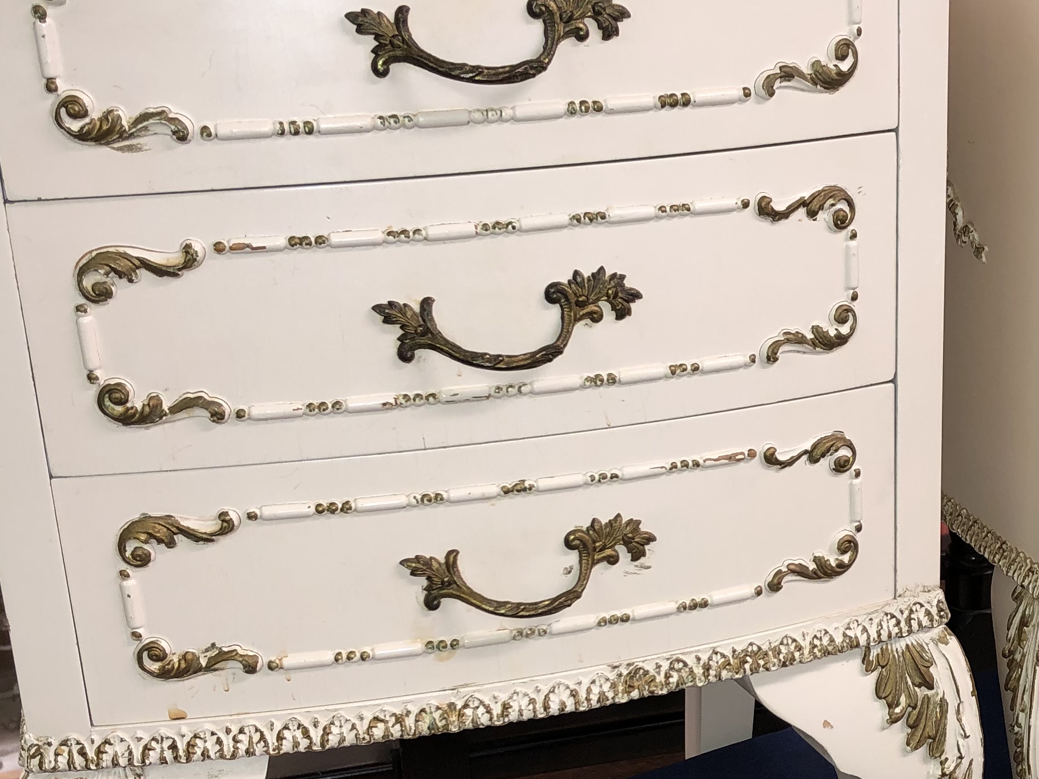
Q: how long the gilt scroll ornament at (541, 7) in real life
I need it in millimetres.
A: Roughly 94 millimeters.
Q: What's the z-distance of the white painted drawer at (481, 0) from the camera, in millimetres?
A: Roughly 871 millimeters.
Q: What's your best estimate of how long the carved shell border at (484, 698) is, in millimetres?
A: Roughly 364 millimeters.
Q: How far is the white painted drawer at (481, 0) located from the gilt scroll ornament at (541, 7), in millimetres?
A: Roughly 21 millimeters.
